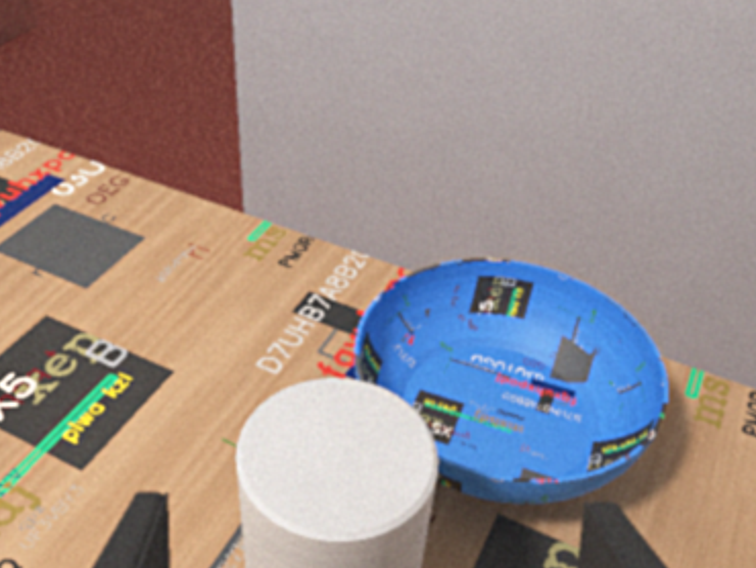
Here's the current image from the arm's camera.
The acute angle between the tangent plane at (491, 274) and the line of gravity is 9°.
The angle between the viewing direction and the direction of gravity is 49°.
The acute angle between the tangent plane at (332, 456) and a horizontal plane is 0°.
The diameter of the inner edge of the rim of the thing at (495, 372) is 4.3 in.
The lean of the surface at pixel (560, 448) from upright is 90°.
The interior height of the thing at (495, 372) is 1.3 in.
